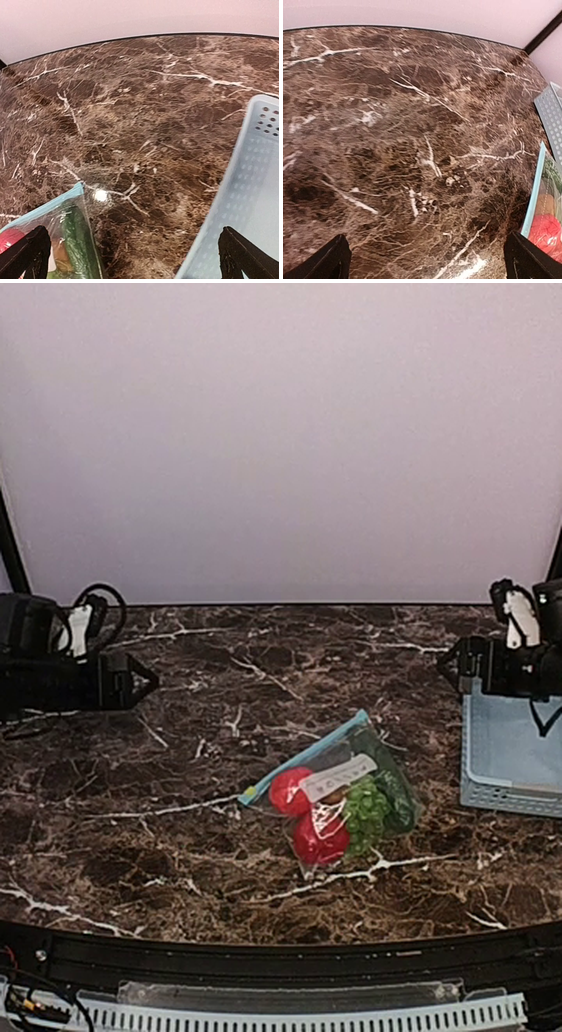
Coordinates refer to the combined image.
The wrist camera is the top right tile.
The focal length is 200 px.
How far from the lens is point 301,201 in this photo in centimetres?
21.0

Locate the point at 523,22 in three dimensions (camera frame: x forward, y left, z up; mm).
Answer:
(581, -370, 431)

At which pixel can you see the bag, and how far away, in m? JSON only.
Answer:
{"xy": [556, 212], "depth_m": 0.250}

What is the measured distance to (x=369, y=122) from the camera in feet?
0.971

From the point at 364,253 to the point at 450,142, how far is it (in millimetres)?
221

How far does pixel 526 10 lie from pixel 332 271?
2.576 ft

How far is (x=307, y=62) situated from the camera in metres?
0.296

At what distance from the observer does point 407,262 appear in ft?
0.746

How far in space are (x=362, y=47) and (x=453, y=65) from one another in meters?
0.209

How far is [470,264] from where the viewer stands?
25.5cm

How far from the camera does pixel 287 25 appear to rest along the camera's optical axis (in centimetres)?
31.8

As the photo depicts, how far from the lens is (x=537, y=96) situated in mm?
555

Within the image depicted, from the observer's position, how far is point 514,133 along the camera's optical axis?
1.383 ft

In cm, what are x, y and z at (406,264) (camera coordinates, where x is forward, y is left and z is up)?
(22.5, 2.2, -16.4)

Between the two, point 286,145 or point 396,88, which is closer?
point 286,145

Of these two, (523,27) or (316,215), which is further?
(523,27)

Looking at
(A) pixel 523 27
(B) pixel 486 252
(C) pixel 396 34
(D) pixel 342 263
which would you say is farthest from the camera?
(A) pixel 523 27

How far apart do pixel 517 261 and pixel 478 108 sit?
0.359 m
